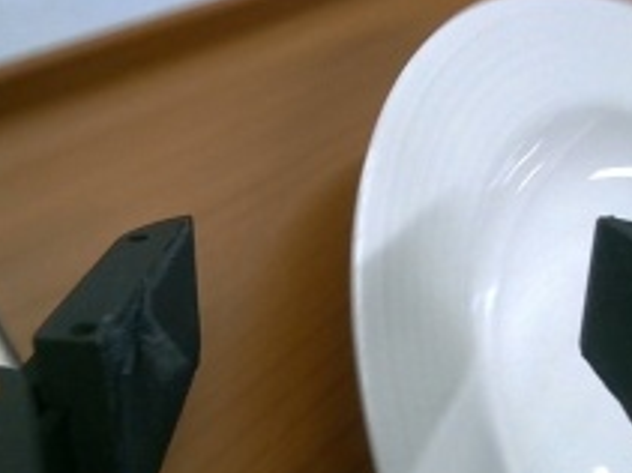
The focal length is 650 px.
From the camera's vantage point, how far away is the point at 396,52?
181mm

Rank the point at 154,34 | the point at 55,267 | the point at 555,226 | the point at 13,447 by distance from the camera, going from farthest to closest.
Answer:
the point at 555,226
the point at 154,34
the point at 55,267
the point at 13,447

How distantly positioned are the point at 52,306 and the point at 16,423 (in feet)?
0.202

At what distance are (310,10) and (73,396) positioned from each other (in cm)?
13.3

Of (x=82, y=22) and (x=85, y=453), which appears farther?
(x=82, y=22)

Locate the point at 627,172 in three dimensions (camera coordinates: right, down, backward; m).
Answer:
(0.090, -0.019, -0.187)

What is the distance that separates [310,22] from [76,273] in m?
0.092

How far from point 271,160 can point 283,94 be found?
1.9 centimetres

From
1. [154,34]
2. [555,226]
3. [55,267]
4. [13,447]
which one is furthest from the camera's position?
[555,226]

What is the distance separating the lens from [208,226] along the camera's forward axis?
0.443ft

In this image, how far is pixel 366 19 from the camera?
0.594ft

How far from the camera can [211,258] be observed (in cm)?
13.2

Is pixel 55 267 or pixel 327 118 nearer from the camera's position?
pixel 55 267

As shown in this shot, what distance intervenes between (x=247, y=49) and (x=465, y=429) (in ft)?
0.331

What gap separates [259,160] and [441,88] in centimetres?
4.3

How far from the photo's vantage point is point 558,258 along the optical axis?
6.66 inches

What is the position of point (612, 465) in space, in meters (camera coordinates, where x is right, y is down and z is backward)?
(0.070, 0.054, -0.149)

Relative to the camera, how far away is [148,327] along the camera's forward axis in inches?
2.95

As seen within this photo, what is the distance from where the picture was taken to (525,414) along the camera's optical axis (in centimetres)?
14.6

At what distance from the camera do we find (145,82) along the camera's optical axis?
142mm

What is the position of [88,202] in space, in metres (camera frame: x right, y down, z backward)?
(-0.044, -0.007, -0.127)

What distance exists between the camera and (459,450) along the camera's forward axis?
0.108 metres

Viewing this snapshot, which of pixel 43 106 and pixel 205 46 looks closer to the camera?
pixel 43 106
